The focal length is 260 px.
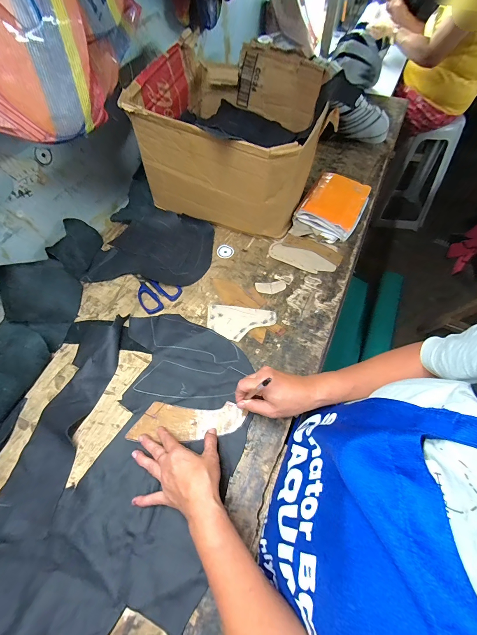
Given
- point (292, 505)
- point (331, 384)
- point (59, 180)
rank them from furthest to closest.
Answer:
1. point (59, 180)
2. point (331, 384)
3. point (292, 505)

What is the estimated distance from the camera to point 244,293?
561mm

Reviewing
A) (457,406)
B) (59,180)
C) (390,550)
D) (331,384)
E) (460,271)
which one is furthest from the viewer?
(460,271)

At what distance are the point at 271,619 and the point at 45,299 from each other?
22.86 inches

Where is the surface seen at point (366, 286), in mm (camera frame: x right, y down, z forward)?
(710, -171, 1456)

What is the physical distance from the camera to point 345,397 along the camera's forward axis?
0.361m

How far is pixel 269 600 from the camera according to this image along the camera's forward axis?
25.4 cm

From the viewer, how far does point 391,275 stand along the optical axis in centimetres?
143.5

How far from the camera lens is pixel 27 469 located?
1.292 feet

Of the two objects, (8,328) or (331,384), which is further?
(8,328)

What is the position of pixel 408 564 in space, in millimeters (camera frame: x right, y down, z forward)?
(103, 149, 157)

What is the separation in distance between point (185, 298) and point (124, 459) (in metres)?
0.311

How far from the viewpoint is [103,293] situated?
22.61 inches

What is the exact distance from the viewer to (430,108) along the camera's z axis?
119.2cm

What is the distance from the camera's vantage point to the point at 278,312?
532mm

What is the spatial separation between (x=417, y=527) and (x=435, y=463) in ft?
0.141

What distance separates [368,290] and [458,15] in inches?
44.41

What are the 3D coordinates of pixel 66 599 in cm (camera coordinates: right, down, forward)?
(-20.9, 34.2, 31.5)

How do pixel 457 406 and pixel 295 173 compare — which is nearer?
pixel 457 406

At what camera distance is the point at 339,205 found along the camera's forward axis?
0.644 meters

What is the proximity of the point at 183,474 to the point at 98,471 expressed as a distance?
0.155 m

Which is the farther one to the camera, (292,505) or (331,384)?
(331,384)

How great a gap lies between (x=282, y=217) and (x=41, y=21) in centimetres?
45.8
